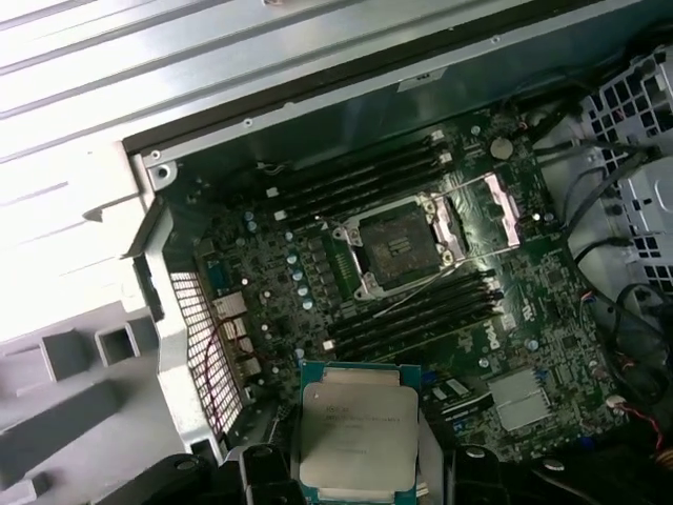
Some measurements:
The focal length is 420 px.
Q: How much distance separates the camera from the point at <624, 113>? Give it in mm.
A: It's 339 millimetres away.
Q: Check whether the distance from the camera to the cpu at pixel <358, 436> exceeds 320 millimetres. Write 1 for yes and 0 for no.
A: 0
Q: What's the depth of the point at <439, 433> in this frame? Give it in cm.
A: It's roughly 12.7 centimetres from the lens.
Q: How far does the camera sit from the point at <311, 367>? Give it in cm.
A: Roughly 15.6 centimetres.
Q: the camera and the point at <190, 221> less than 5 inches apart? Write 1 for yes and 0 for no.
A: 0
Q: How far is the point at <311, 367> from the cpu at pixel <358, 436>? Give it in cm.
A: Around 3.0 centimetres, point to point.
